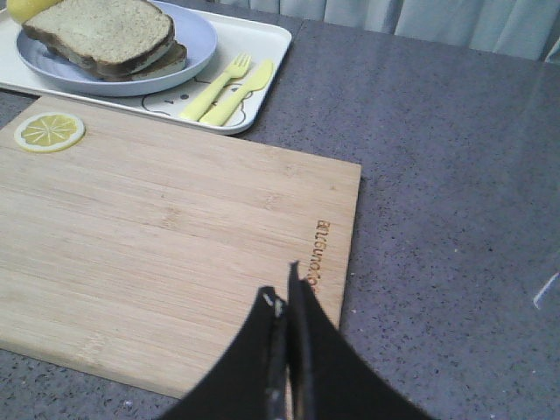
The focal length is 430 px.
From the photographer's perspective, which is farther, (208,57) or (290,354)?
(208,57)

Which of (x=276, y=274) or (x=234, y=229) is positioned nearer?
(x=276, y=274)

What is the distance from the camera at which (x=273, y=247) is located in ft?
1.078

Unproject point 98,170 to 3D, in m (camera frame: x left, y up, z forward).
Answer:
(0.153, 0.026, 0.371)

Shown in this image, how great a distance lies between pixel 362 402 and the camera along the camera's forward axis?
2.53 inches

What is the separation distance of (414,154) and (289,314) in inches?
15.74

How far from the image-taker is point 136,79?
1.526 ft

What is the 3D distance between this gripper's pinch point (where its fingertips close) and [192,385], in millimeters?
164

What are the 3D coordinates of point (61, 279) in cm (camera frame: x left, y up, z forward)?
(14.5, -5.4, 29.3)

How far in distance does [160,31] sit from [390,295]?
36.3 centimetres

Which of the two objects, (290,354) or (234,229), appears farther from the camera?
(234,229)

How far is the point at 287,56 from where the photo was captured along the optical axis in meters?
0.598

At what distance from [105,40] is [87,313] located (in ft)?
1.015

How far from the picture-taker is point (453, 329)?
0.312m

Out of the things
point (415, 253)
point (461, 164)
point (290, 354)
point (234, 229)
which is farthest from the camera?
point (461, 164)

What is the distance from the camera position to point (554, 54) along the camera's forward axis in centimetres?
65.5

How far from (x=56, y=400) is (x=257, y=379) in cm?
23.8

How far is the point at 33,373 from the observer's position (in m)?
0.264

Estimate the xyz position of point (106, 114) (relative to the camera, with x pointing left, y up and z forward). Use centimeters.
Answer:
(16.9, 8.5, 42.9)

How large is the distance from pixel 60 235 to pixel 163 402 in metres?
0.144

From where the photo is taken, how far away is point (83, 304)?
0.923 feet

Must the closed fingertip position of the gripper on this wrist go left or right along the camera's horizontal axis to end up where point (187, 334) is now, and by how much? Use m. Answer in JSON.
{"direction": "left", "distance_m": 0.059}

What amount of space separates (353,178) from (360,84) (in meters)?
0.213

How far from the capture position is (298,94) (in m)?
0.525

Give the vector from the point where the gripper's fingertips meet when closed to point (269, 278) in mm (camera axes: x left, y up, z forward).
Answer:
(8, -24, 192)

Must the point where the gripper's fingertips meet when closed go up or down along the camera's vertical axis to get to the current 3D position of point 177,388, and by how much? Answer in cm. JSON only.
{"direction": "down", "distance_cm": 7.7}

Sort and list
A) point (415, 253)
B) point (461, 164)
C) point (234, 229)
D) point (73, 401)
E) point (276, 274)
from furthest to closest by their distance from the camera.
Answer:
point (461, 164) → point (415, 253) → point (234, 229) → point (276, 274) → point (73, 401)
